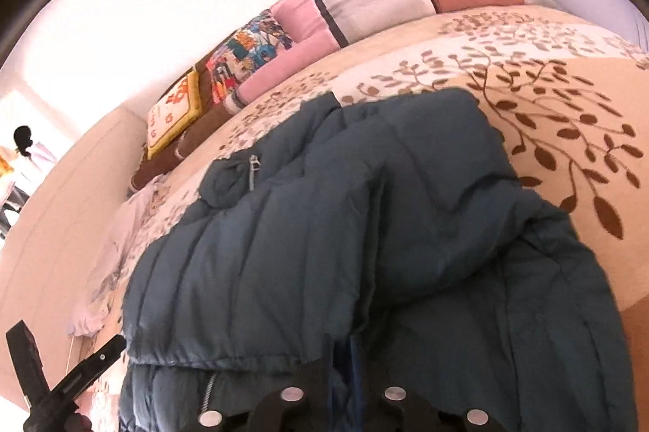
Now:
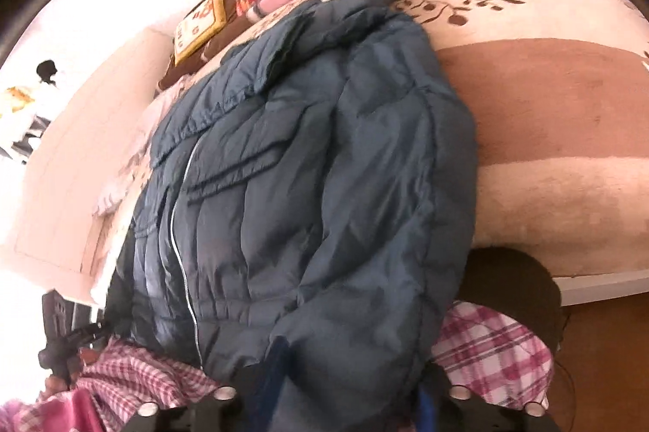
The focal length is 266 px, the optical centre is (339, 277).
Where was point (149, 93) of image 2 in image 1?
[122, 189]
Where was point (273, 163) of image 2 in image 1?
out of view
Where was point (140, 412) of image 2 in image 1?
on the gripper
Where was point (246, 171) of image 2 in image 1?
out of view
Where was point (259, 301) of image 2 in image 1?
out of view
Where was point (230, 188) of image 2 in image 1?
out of view
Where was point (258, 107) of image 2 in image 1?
hidden
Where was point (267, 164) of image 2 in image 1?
out of view
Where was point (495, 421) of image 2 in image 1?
on the gripper
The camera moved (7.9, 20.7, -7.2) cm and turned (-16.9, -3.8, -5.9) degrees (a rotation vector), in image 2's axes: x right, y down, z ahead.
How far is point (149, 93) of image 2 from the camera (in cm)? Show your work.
Same point in image 1: (122, 189)
Lens distortion: too large to triangulate
Estimated depth ~ 94.8 cm
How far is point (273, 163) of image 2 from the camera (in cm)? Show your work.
Same point in image 1: out of view, so can't triangulate
Estimated depth ~ 17.8 cm
